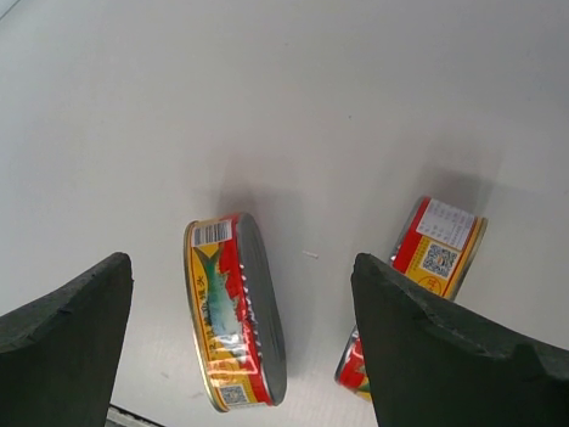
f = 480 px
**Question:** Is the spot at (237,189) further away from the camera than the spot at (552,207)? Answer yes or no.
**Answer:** yes

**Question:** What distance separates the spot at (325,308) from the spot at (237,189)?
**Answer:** My estimate is 122 mm.

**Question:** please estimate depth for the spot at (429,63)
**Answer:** It's about 372 mm away.

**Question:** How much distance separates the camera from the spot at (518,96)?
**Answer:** Roughly 357 mm.

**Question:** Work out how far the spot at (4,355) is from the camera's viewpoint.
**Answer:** I'd estimate 71 mm.

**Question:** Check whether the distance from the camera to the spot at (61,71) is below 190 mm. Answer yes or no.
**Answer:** no

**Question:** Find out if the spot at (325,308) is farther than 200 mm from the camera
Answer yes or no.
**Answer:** yes

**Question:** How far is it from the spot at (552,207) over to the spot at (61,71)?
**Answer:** ~443 mm

